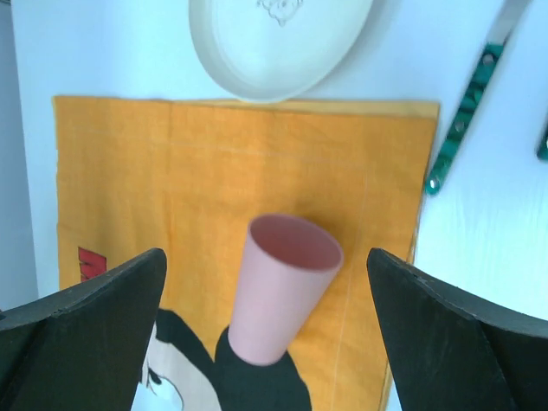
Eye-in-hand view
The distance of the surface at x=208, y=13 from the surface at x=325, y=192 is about 23.1cm.
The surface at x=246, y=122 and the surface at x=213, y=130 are 4.5cm apart.
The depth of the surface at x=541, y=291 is 24.3cm.
